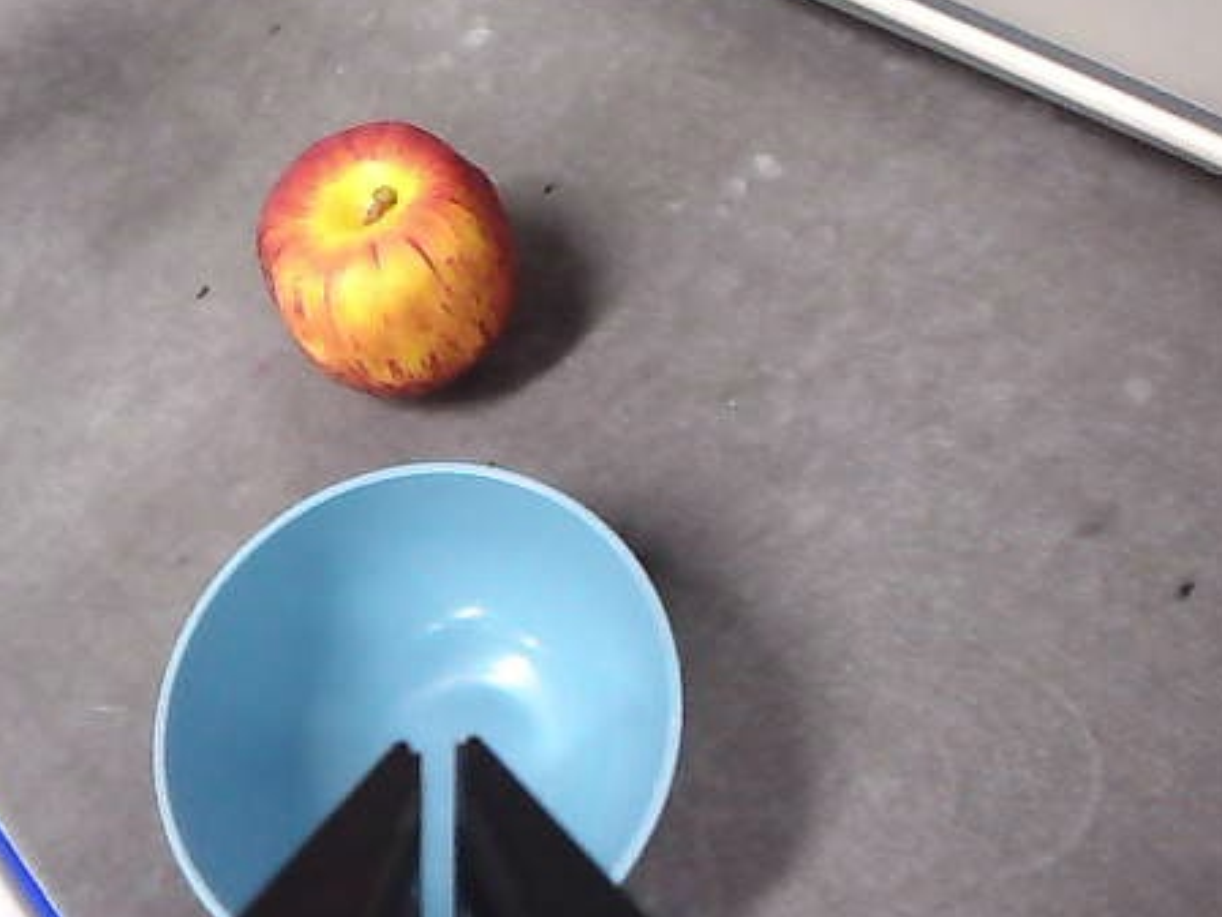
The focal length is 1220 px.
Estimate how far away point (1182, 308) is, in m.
0.327
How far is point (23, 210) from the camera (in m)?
0.467
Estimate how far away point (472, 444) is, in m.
0.368
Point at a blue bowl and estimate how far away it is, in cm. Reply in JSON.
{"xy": [431, 608], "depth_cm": 33.0}
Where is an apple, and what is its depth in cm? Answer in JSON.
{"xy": [385, 227], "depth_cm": 33.2}
